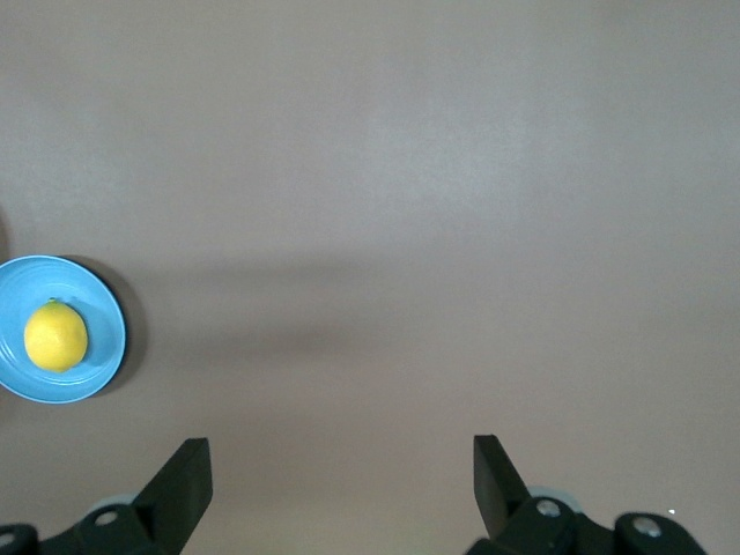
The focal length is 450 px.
width of the lemon in scene: 78 mm
camera depth of the lemon: 540 mm
the blue plate distance from viewpoint: 587 mm
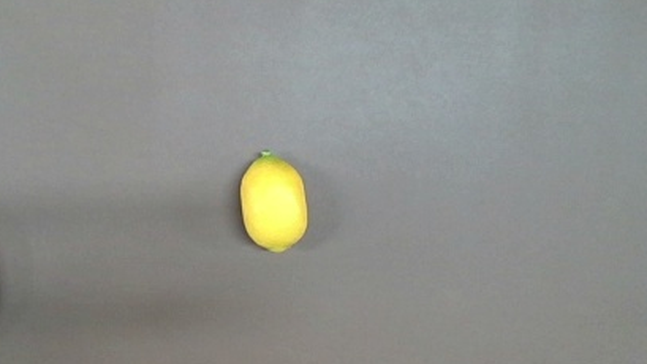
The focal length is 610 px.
camera depth of the lemon: 537 mm
